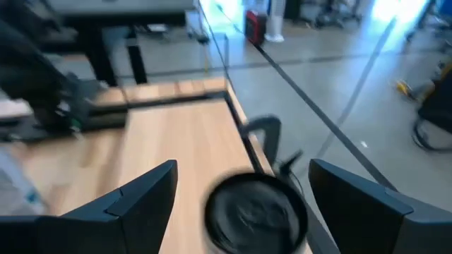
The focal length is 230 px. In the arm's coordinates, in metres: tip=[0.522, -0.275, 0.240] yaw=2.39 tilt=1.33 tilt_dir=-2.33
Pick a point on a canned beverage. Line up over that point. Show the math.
Canned beverage: at (255, 209)
Spot straight below the gripper: (243, 204)
Error right in the picture ≈ 0.006 m
Error up in the picture ≈ -0.002 m
Picture right, in the arm's axes = (cos(yaw), sin(yaw)) = (cos(2.39), sin(2.39)) = (-0.731, 0.683)
Picture up, in the arm's axes = (-sin(yaw), cos(yaw)) = (-0.683, -0.731)
Move = error right · picture right + error up · picture up = 0.006 · (-0.731, 0.683) + (-0.002) · (-0.683, -0.731) = (-0.003, 0.006) m
Goal = tip + move = (0.522, -0.275) + (-0.003, 0.006) = (0.519, -0.269) m
Length of the move = √((-0.003)² + 0.006²) = 0.007 m
Lined up already (within 0.02 m)? 0.007 < 0.02, so yes
